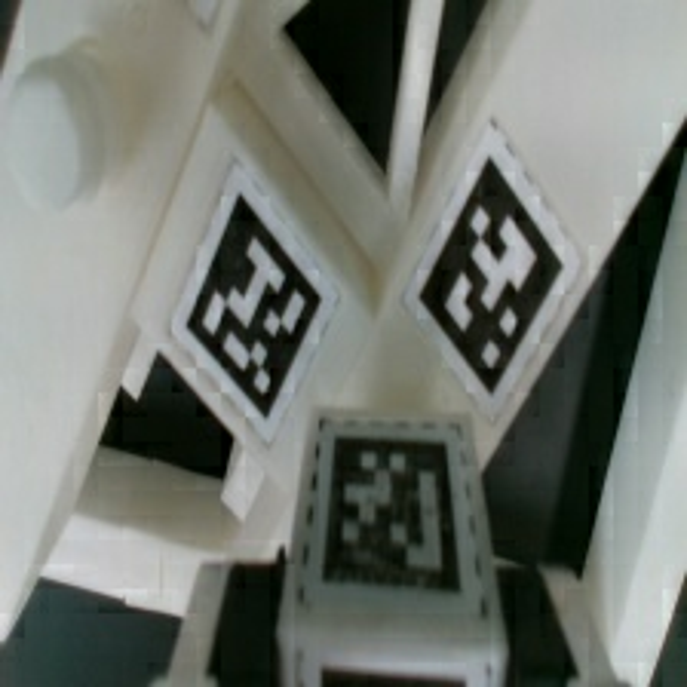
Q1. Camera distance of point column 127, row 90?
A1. I'd say 93 mm.

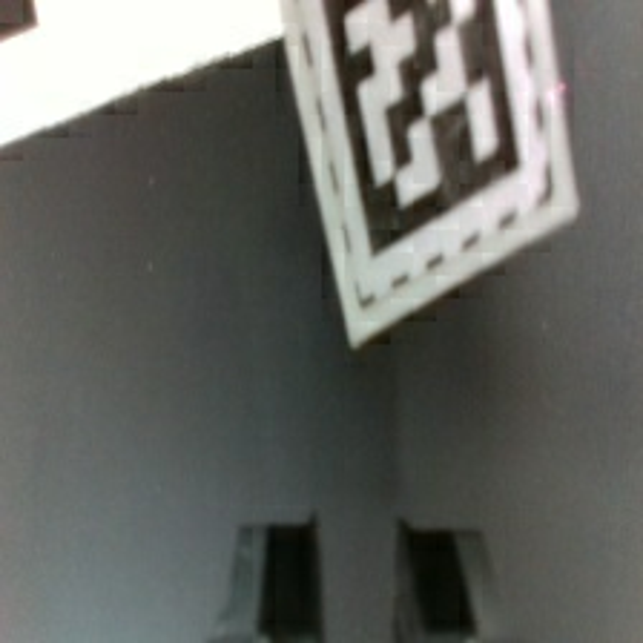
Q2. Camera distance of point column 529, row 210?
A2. I'd say 63 mm.

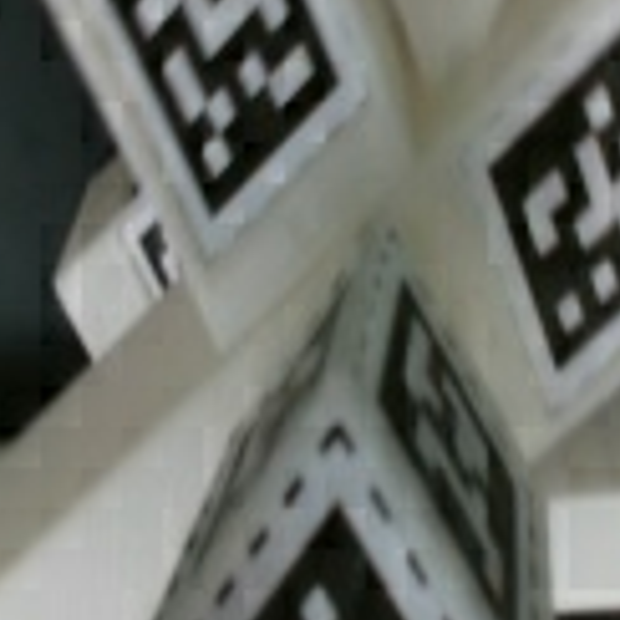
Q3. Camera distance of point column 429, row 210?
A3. I'd say 101 mm.

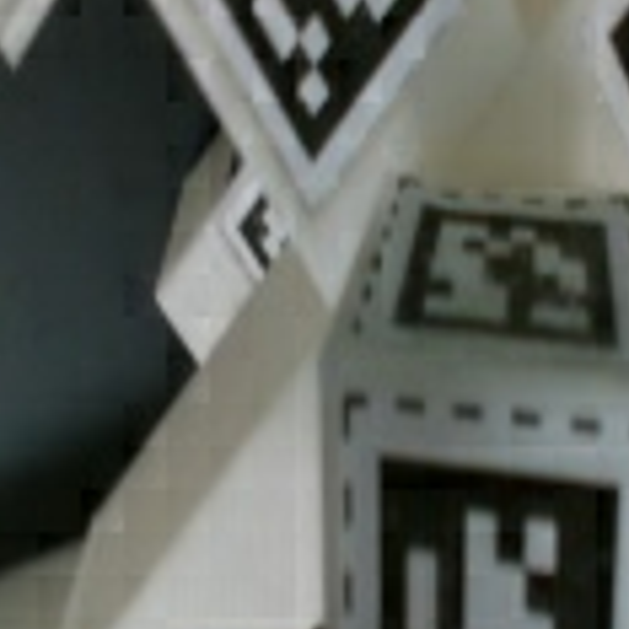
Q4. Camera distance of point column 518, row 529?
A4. I'd say 64 mm.

